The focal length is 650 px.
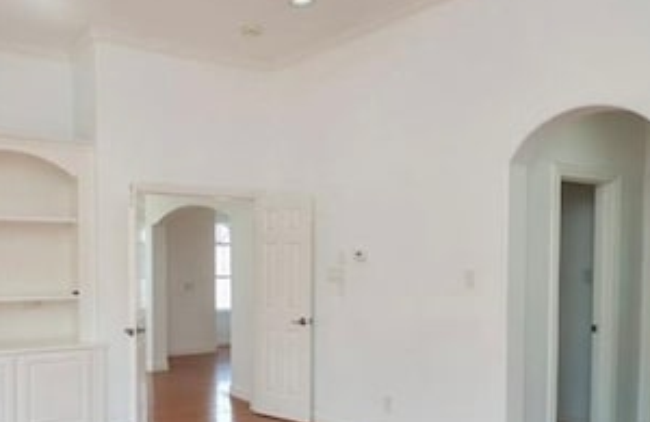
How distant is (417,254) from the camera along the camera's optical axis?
518 cm

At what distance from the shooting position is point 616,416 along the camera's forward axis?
556cm

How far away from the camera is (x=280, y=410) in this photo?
20.0ft

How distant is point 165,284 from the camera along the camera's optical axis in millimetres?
9935

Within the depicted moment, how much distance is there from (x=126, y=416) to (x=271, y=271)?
1.95 m

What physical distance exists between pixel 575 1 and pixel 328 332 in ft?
10.1

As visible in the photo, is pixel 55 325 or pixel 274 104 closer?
pixel 55 325

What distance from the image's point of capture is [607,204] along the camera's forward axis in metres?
5.53

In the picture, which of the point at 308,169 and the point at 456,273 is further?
the point at 308,169

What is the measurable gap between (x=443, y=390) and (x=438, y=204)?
53.7 inches

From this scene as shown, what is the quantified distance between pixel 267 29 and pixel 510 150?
7.26ft

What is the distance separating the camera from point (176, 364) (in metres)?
9.33

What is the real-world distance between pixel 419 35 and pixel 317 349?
8.97ft

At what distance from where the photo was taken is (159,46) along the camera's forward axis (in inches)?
226

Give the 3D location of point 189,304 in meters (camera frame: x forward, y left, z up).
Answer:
(10.42, 2.24, -1.52)

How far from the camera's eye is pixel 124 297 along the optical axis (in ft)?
17.7

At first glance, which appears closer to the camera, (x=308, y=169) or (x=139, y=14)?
(x=139, y=14)

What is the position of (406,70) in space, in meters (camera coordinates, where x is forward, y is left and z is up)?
(5.39, -0.56, 1.05)

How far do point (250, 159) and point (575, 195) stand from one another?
9.40ft

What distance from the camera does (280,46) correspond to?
6047 mm

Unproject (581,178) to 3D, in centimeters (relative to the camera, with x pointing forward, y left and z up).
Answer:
(529, -180, 20)
